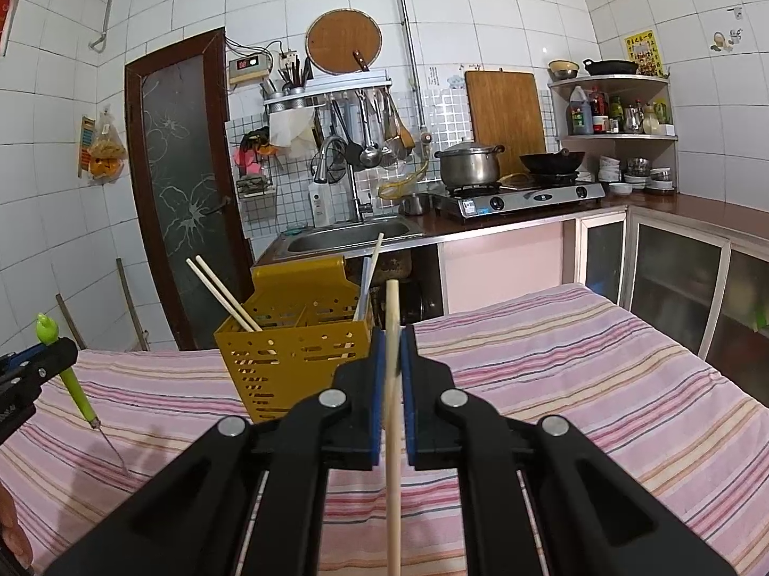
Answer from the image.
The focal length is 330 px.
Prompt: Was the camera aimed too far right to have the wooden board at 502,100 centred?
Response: no

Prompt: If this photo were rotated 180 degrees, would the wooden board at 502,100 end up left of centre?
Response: yes

